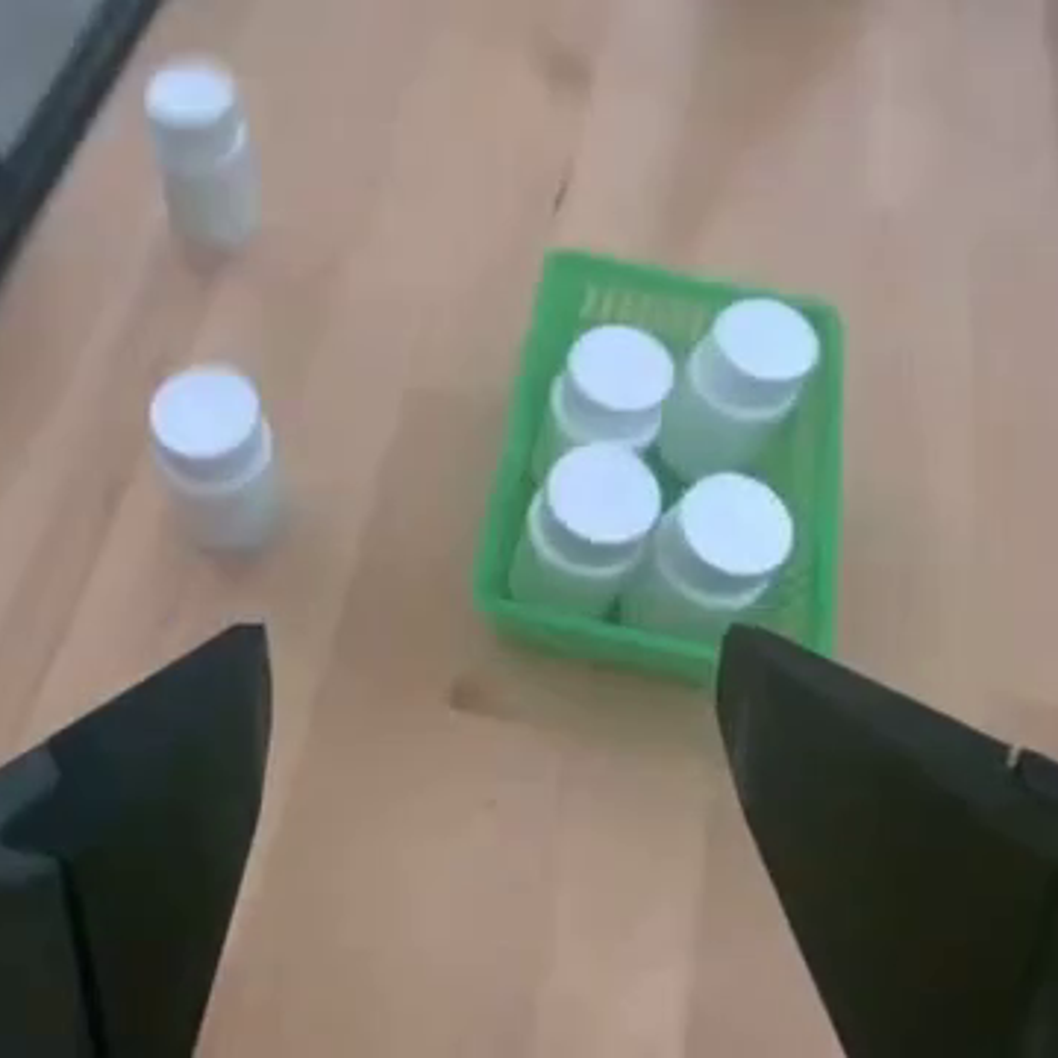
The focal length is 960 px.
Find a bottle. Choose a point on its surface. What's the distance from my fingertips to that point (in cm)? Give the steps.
Where the fingertips would meet: pixel (494, 688), depth ≈ 10.9 cm
Bottle: pixel (595, 509), depth ≈ 29.7 cm
Forward = object depth - fingertip depth = 29.7 - 10.9 = 18.8 cm
Right of the fingertips ≈ 5.0 cm
Down from the fingertips ≈ -2.4 cm
Straight-line distance = sqrt(forward^2 + right^2 + down^2) = sqrt(18.8^2 + 5.0^2 + (-2.4)^2) = 19.6 cm
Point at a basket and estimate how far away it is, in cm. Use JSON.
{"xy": [595, 289], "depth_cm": 37.1}
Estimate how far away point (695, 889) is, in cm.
31.7
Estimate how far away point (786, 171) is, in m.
0.467
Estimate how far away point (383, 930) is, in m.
0.309
